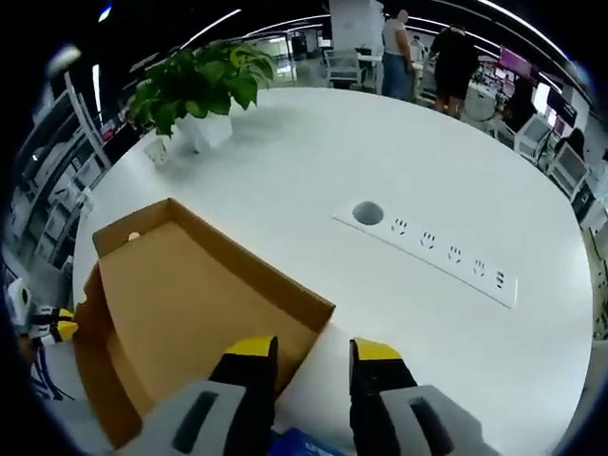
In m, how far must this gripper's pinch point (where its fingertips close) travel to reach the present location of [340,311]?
0.074

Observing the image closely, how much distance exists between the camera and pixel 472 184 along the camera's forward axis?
281mm

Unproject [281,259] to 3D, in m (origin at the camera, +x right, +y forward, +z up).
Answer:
(-0.037, 0.239, -0.019)

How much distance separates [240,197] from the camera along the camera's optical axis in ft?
1.020

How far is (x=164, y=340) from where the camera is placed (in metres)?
0.141

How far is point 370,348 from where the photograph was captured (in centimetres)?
8.8

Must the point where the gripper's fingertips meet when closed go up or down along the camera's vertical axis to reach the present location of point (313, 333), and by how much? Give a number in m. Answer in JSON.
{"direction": "down", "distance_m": 0.031}

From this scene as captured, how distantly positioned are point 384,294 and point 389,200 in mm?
142

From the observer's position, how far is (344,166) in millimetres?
325

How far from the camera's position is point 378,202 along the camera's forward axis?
27.2cm

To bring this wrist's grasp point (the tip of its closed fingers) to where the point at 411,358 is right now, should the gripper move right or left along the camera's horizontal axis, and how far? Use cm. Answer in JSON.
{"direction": "right", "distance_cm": 8.8}

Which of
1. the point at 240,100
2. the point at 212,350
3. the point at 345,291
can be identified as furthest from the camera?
the point at 240,100

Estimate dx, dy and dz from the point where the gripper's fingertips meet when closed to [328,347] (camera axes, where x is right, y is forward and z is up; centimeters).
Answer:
(0.4, 5.1, -4.6)

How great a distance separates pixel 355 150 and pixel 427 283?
277 millimetres

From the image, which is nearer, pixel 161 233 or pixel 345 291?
pixel 345 291

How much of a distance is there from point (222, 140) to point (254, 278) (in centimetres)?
43.6

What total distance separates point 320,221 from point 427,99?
9.100 ft

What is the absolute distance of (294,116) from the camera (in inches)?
19.16

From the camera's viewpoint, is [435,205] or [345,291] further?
[435,205]

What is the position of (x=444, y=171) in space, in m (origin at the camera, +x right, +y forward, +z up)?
(0.249, 0.304, 0.138)

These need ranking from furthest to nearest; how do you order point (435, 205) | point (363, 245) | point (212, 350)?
point (435, 205) > point (363, 245) > point (212, 350)

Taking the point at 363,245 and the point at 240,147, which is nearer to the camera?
the point at 363,245

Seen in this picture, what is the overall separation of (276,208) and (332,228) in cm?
8.8

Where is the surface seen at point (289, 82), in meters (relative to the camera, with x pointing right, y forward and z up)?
(-0.521, 3.394, 3.626)

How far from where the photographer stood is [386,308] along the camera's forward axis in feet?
0.635

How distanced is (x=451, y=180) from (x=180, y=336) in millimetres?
453

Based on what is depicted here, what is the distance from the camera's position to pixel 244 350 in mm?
84
